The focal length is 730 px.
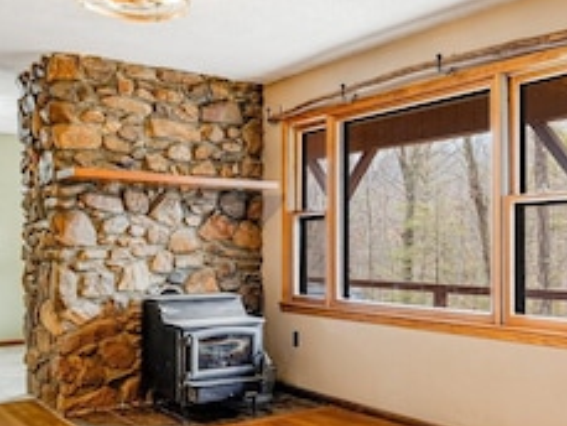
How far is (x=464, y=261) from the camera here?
4.55m

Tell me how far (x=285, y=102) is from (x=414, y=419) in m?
2.63

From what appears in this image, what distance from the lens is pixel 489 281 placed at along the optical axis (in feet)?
14.0

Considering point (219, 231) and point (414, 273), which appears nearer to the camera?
point (414, 273)

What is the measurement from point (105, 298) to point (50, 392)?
760mm

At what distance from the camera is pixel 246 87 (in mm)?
6010

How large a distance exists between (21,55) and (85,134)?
2.28ft

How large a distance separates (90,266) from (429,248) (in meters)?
2.35

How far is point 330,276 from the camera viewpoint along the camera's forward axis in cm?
526

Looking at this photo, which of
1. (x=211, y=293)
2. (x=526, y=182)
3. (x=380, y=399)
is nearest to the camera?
(x=526, y=182)

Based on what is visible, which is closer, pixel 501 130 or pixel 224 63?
pixel 501 130

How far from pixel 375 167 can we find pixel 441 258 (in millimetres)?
855

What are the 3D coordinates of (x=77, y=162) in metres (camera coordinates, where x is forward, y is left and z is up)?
(5.21, 1.37, 0.33)

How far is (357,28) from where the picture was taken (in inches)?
176

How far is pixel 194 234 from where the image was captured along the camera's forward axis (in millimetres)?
5746

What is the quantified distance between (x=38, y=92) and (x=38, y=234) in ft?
3.27

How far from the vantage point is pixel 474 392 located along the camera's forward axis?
157 inches

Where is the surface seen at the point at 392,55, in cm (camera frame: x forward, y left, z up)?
(472, -72, 100)

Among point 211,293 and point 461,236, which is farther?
point 211,293

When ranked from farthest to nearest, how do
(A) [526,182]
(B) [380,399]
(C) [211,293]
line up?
(C) [211,293]
(B) [380,399]
(A) [526,182]

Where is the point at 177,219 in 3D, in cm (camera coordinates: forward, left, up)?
(568, 78, -6)

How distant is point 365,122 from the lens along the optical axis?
16.9 ft

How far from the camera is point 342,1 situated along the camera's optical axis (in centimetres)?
399
